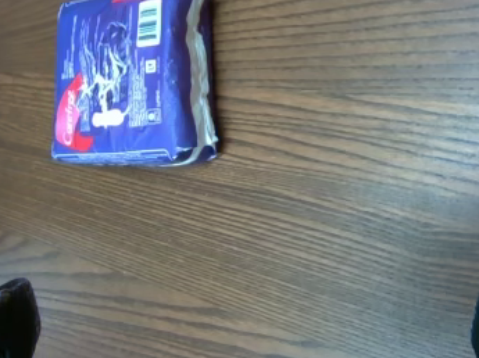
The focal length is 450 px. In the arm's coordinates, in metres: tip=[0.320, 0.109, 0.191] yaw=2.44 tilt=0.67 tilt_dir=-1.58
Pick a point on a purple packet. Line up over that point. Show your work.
Purple packet: at (135, 95)
Where the gripper would land: (404, 219)
Gap right in the picture ≈ -0.166 m
Gap up in the picture ≈ 0.079 m
Picture right, in the arm's axes = (cos(yaw), sin(yaw)) = (cos(2.44), sin(2.44)) = (-0.764, 0.645)
Picture up, in the arm's axes = (-sin(yaw), cos(yaw)) = (-0.645, -0.764)
Move = gap right × picture right + gap up × picture up = -0.166 × (-0.764, 0.645) + 0.079 × (-0.645, -0.764) = (0.076, -0.167) m
New position = tip + move = (0.320, 0.109) + (0.076, -0.167) = (0.396, -0.058) m
Length of the move = √(0.076² + (-0.167)²) = 0.183 m
Lined up before moving (within 0.02 m)? 0.183 ≥ 0.02, so no
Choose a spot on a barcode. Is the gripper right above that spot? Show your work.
Barcode: at (150, 7)
Where the gripper would land: (404, 219)
Gap right in the picture ≈ -0.155 m
Gap up in the picture ≈ 0.139 m
Picture right, in the arm's axes = (cos(yaw), sin(yaw)) = (cos(2.44), sin(2.44)) = (-0.764, 0.645)
Picture up, in the arm's axes = (-sin(yaw), cos(yaw)) = (-0.645, -0.764)
Move = gap right × picture right + gap up × picture up = -0.155 × (-0.764, 0.645) + 0.139 × (-0.645, -0.764) = (0.029, -0.206) m
New position = tip + move = (0.320, 0.109) + (0.029, -0.206) = (0.349, -0.097) m
Length of the move = √(0.029² + (-0.206)²) = 0.208 m
Lined up (within 0.02 m)? 0.208 ≥ 0.02, so no
